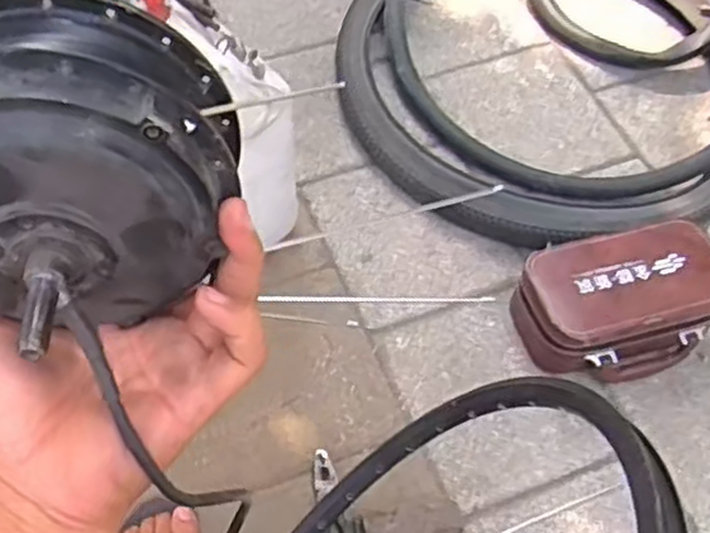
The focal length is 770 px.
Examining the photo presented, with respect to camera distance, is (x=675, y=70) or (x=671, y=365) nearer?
(x=671, y=365)

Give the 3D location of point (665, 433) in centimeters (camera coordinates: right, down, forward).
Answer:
(36.4, 19.7, 94.4)

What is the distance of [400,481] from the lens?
0.893m

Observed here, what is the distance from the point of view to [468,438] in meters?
0.919

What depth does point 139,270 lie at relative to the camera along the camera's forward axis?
12.67 inches

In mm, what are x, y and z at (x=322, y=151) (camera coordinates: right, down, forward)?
(-49, -168, 1116)

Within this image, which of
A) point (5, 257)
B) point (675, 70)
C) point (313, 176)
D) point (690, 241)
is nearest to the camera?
point (5, 257)

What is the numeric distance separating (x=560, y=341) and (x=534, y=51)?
52.9cm

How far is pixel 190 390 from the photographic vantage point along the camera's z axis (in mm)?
333

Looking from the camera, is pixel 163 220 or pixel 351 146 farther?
pixel 351 146

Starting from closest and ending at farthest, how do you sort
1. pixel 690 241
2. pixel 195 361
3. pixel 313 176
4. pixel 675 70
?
pixel 195 361 < pixel 690 241 < pixel 313 176 < pixel 675 70

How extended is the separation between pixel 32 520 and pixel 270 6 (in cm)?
105.6

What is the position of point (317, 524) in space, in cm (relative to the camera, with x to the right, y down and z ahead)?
(-4.2, 27.6, 82.1)

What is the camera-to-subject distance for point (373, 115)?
1068 mm

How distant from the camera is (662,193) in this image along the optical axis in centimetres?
108.4

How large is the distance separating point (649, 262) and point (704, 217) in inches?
7.11

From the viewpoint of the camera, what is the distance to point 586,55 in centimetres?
122.6

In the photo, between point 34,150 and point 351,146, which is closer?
point 34,150

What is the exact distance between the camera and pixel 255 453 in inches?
35.52

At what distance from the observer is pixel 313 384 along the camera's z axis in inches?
37.19

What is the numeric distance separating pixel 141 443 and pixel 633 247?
2.497 feet

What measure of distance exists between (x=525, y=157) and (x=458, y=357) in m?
0.339

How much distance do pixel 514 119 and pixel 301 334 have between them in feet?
1.525
